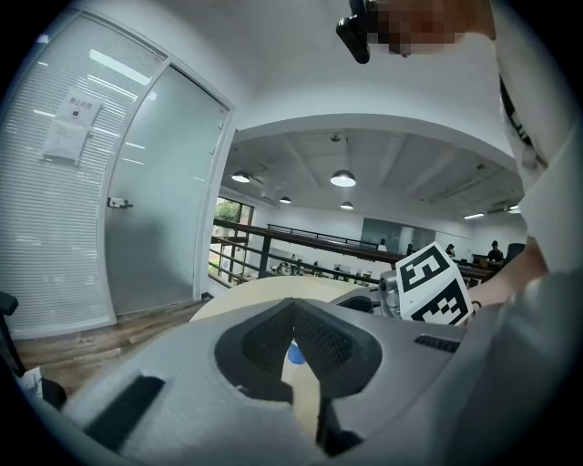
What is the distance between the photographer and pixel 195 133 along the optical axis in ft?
3.371

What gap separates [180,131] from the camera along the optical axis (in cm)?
89.4

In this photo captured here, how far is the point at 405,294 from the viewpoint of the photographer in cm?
11.1

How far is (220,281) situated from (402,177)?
616.5 centimetres

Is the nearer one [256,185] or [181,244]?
[181,244]

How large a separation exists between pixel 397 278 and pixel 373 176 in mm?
5583

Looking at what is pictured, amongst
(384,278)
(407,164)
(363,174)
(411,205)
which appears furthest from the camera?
(411,205)

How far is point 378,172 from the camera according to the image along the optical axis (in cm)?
412.4

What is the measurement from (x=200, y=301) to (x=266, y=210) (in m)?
5.915

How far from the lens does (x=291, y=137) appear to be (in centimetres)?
322.8

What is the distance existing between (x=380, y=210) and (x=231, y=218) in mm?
6735

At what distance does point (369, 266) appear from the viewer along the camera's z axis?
5735 mm

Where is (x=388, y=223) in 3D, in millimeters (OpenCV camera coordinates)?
(4590, -433, 5817)

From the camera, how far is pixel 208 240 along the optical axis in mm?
1402

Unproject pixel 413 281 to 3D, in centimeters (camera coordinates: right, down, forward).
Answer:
(12.9, 5.3, 11.5)

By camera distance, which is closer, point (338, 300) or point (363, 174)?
point (338, 300)

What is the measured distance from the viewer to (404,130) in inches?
36.10
